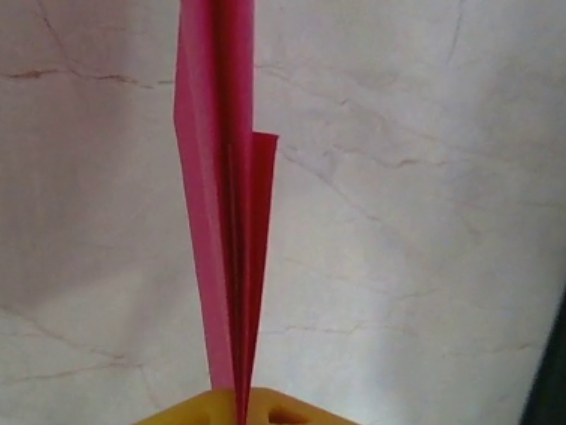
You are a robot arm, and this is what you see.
Query: Could you tell me how far apart point 442,138 and point 364,204 really are?
Result: 4.7 cm.
Query: Could you tell me how far apart point 30,385 and point 490,224 really are?
Result: 19.5 cm.
Query: Could you tell me how far apart point 110,50 and point 114,102 really are?
Result: 1.5 cm.
Query: Say the depth of point 442,138.
Result: 24.1 cm.
Query: Depth check: is point 490,224 in front of point 30,385 from the camera's point of view? True or false?
Result: False.
Query: Find the depth of point 110,50.
Result: 16.2 cm.
